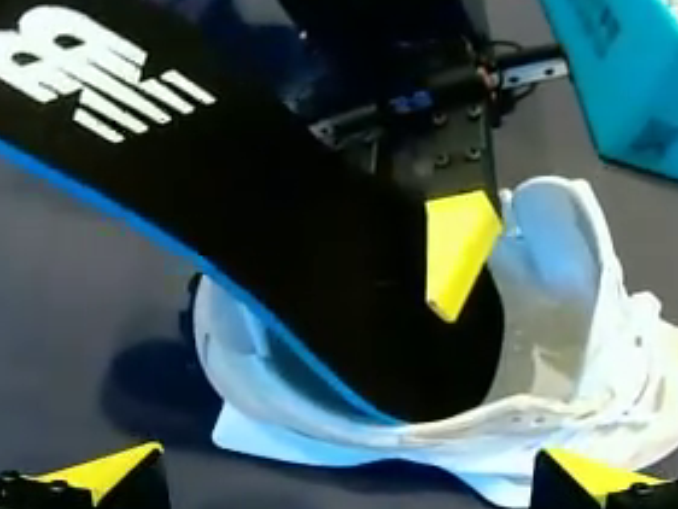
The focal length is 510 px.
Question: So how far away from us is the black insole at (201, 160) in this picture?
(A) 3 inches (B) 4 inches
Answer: (B) 4 inches

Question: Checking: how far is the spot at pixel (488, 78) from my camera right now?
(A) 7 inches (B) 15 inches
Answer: (A) 7 inches

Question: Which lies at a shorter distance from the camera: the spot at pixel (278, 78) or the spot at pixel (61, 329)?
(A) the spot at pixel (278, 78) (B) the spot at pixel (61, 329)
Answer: (B) the spot at pixel (61, 329)

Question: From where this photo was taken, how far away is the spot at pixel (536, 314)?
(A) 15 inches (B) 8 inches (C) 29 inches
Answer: (B) 8 inches

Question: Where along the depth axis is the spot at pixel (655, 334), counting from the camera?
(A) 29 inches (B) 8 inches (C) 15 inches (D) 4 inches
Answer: (B) 8 inches

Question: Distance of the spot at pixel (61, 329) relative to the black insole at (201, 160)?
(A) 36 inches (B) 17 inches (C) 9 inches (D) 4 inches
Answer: (C) 9 inches

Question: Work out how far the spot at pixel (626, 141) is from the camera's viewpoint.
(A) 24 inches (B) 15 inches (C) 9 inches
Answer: (B) 15 inches

